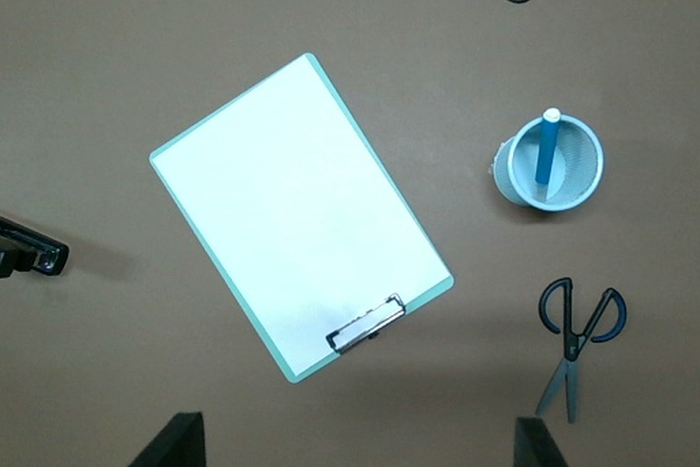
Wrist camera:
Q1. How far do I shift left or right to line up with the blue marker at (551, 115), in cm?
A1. 15.1 right

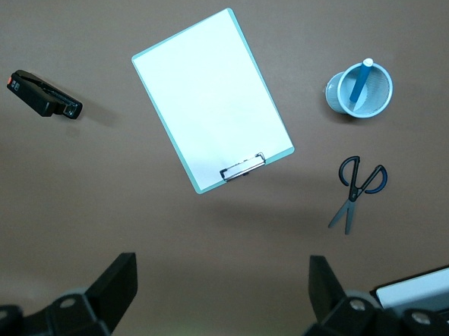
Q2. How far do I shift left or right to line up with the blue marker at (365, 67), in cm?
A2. 20.3 right

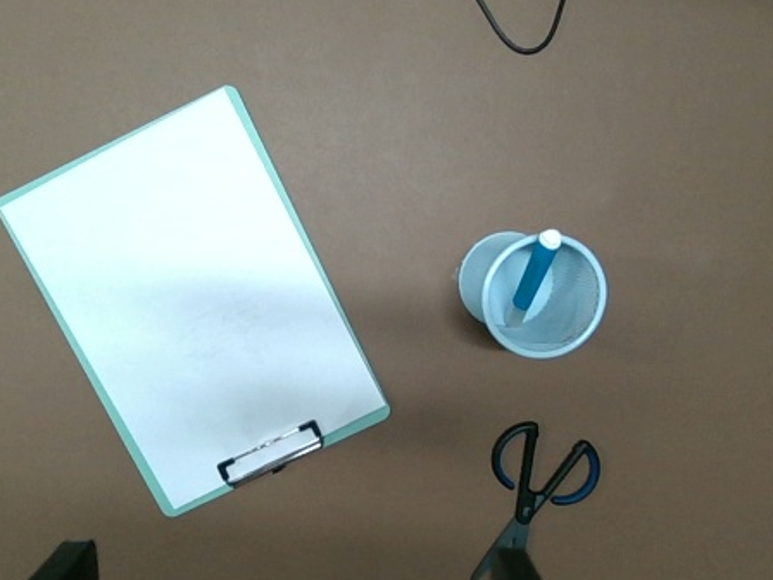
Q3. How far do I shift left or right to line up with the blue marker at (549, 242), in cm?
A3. 15.2 right

